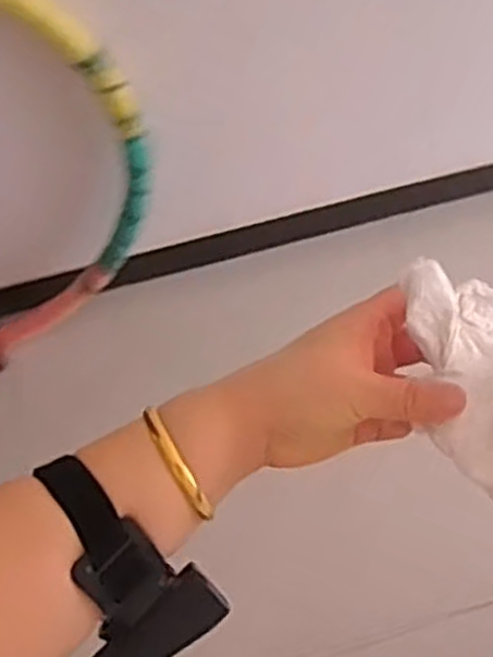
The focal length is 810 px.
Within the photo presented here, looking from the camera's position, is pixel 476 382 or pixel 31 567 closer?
pixel 31 567

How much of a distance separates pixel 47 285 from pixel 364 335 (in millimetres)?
1257

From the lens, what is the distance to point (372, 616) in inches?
60.68

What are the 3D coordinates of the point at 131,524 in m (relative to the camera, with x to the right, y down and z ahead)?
(-0.052, 0.090, 0.380)

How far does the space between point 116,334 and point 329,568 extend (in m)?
0.63

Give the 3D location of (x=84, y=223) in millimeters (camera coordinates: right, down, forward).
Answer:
(-301, -197, 1536)

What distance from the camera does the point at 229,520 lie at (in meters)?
1.69

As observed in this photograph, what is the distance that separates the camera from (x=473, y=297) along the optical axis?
16.98 inches

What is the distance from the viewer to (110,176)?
1490 mm

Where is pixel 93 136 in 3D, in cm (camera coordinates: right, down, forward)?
(-26.5, -33.5, 142.6)

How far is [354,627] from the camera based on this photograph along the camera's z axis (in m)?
1.56

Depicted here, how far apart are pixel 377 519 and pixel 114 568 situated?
1.28 meters

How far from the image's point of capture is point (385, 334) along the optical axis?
0.44m

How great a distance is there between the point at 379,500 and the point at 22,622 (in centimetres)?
129.2

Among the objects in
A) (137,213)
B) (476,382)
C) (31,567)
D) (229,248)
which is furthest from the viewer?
(229,248)

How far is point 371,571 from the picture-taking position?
1.56 m

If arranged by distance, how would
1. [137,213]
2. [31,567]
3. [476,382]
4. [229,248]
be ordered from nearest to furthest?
1. [31,567]
2. [476,382]
3. [137,213]
4. [229,248]

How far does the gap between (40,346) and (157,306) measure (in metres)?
0.23

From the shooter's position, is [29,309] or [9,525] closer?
[9,525]

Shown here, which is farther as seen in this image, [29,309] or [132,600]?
[29,309]

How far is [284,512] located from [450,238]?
2.202 ft

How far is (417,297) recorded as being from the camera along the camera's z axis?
405 mm

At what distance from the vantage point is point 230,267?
1.63 meters
